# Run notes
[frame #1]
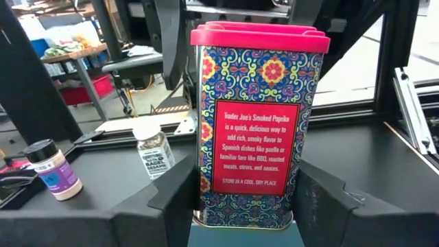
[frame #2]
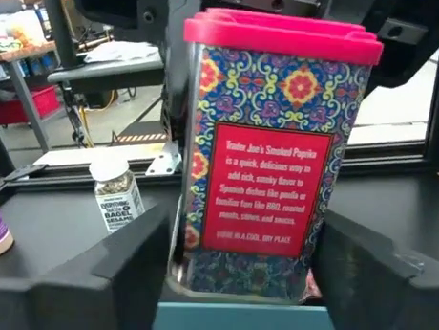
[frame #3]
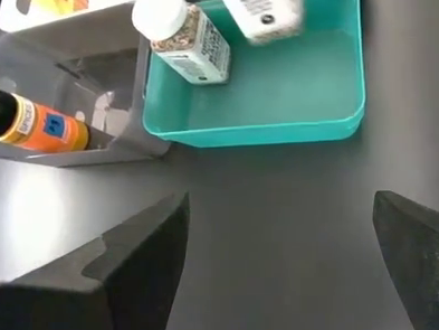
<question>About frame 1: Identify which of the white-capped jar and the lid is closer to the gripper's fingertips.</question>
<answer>the white-capped jar</answer>
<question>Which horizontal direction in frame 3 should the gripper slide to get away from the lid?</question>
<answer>right</answer>
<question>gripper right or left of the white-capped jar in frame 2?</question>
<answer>right</answer>
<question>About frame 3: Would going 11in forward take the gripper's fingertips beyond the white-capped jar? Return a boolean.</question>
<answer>true</answer>
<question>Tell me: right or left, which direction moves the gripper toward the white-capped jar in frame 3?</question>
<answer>left</answer>
